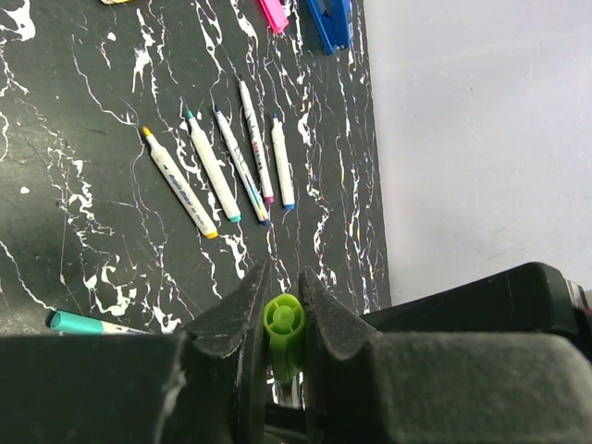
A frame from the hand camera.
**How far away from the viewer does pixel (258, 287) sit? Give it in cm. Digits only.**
11.2

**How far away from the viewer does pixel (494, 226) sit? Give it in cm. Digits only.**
63.8

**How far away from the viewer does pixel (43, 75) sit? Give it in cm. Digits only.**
22.4

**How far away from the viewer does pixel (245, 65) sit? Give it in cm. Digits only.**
37.3

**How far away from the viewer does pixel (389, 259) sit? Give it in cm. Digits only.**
76.2

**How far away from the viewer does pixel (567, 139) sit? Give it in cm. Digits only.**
54.6

